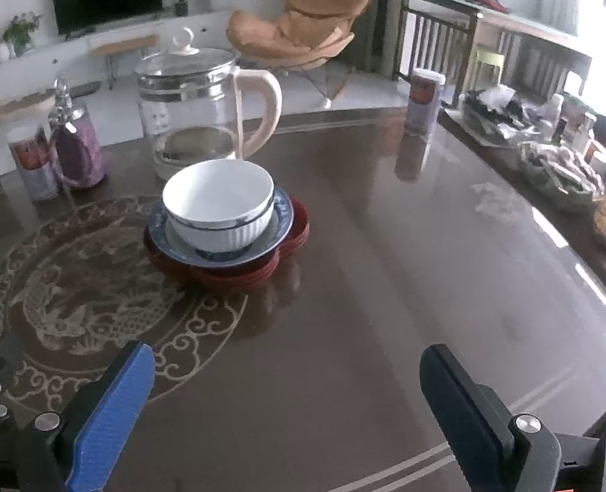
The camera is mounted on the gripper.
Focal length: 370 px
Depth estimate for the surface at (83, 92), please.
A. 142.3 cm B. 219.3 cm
B
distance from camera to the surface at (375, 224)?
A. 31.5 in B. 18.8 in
B
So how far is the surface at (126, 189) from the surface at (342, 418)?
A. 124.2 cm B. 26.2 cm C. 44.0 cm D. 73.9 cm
C
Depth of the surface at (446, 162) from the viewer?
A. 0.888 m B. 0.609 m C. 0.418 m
B
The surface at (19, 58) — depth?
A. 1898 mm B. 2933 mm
A
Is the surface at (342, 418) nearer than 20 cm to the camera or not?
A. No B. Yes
A
